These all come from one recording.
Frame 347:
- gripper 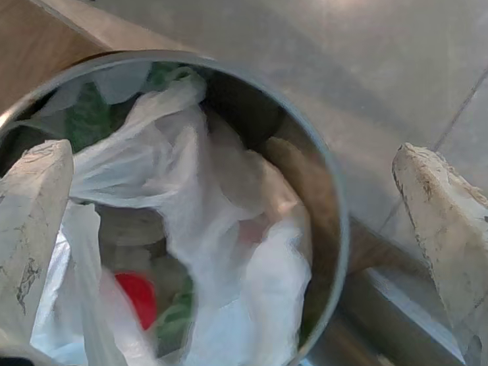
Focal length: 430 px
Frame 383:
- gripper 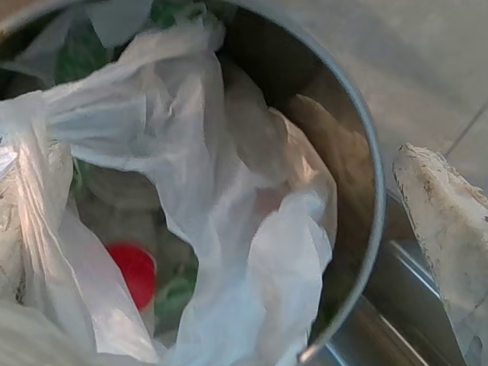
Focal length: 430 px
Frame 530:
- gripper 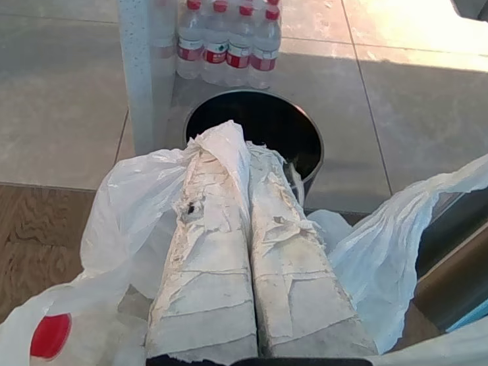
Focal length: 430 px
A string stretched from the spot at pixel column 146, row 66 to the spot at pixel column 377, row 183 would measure 0.613 m.
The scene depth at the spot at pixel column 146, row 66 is 0.647 m.
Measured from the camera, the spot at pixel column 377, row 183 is 1.014 m away.
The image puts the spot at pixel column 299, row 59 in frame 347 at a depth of 0.551 m.
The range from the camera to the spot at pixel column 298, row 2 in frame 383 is 0.482 m.
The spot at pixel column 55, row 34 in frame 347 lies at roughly 0.441 m from the camera.
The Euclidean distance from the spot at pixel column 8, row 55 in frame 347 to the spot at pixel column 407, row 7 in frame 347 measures 0.509 m.
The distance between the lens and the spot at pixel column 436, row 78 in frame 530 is 1.294 m.
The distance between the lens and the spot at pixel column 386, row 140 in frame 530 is 1.104 m.
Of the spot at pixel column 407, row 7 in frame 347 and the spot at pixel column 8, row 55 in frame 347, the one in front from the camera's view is the spot at pixel column 8, row 55 in frame 347.
